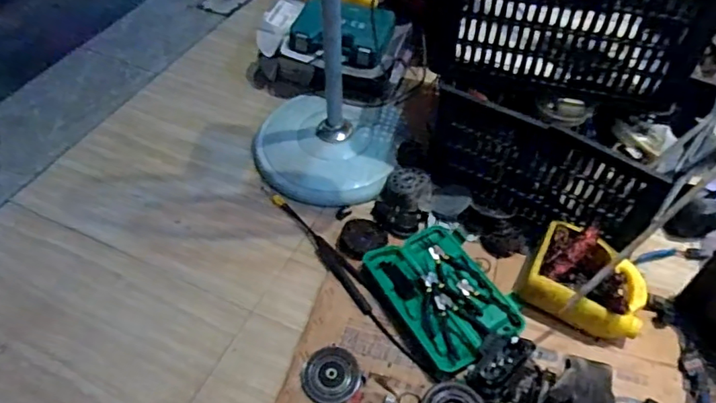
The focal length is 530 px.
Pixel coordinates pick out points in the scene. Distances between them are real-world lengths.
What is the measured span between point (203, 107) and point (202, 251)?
475 mm

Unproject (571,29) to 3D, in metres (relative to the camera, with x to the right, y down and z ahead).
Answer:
(0.390, -0.313, 0.968)

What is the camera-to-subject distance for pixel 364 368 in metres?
0.978

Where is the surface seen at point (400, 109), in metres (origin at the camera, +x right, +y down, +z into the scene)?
(0.115, -0.249, 1.442)

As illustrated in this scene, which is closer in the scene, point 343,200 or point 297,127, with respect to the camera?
point 343,200

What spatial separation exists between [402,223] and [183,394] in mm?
559

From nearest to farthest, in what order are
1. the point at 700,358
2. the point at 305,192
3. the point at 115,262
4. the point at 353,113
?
the point at 700,358 → the point at 115,262 → the point at 305,192 → the point at 353,113

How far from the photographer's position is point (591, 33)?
3.157 ft

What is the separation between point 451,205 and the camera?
1.191 meters

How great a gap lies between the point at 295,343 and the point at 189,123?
2.305 ft

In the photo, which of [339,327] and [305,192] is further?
[305,192]

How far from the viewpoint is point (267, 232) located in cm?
117.7

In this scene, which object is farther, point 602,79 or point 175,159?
point 175,159

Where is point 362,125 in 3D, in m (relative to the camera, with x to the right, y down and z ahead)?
(0.011, -0.195, 1.375)

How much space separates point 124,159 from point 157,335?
0.492 metres

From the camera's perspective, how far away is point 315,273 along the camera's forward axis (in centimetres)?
111.5

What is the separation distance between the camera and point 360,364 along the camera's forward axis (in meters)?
0.984

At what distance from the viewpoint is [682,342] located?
3.249ft

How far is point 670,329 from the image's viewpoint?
1.006 m

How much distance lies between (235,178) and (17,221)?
17.92 inches

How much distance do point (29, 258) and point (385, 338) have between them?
733 mm

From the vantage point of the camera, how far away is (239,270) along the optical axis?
111.6 centimetres

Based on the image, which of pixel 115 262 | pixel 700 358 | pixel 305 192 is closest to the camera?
pixel 700 358
